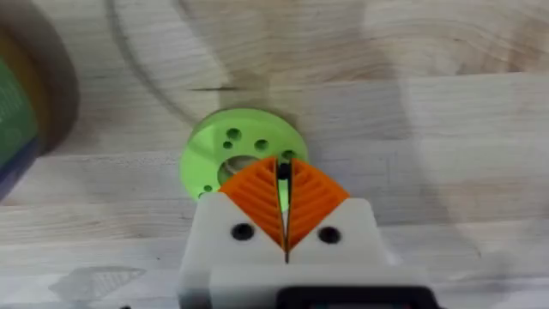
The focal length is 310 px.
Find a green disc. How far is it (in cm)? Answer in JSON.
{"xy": [243, 134], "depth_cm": 19.4}
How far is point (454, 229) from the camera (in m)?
0.279
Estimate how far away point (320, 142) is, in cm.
22.3
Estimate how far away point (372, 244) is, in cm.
12.5
